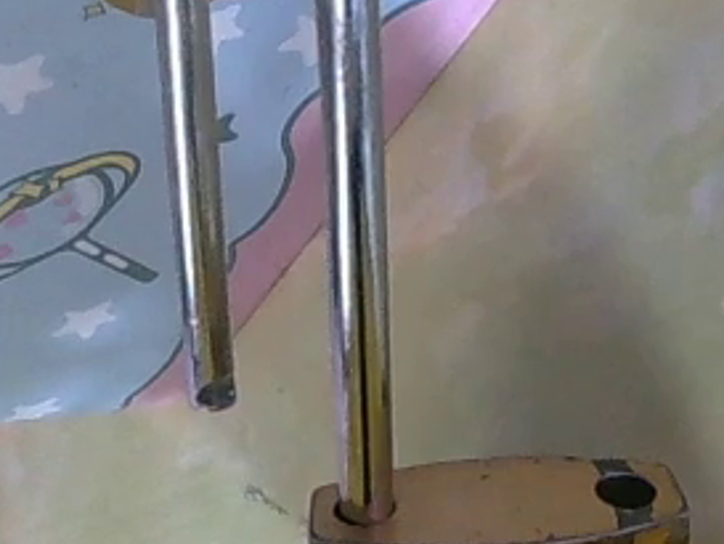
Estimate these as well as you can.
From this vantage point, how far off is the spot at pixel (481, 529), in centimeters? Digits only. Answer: 8.2
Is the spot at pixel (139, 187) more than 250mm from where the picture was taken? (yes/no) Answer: No
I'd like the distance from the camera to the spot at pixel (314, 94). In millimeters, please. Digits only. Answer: 114
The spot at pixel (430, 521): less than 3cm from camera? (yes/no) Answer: No
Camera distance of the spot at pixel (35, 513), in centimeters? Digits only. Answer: 18.2
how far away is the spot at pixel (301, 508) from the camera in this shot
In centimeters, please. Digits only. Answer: 13.4
